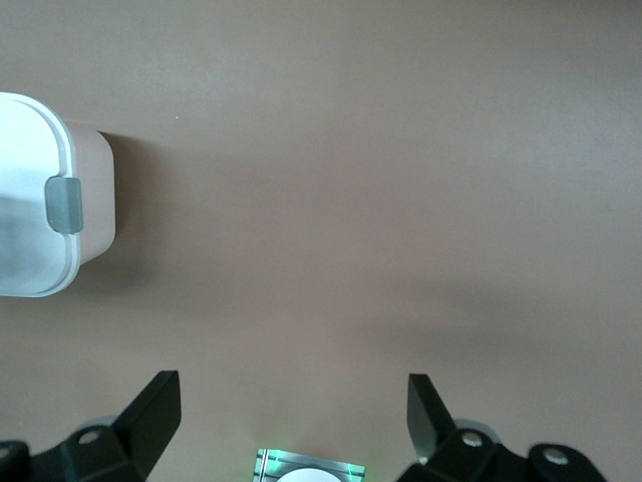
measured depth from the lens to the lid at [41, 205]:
44 centimeters.
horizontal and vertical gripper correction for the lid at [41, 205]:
Left 31 centimeters, up 7 centimeters.
